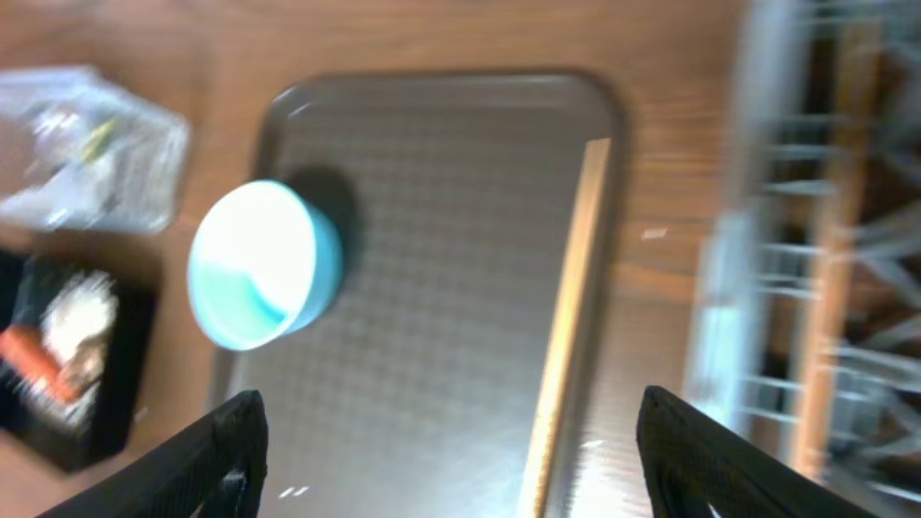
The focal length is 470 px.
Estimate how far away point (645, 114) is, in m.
0.282
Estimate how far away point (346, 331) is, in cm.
35.5
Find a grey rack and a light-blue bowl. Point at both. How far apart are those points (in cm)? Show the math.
Grey rack: pixel (820, 216), depth ≈ 22.7 cm
Light-blue bowl: pixel (262, 262), depth ≈ 39.7 cm
Offset across the image ≈ 34.5 cm
Depth offset = 39.7 − 22.7 = 17.0 cm
Total distance = √(offset across the image² + depth offset²) = √(34.5² + 17.0²) = 38.5 cm
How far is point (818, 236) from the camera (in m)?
0.228
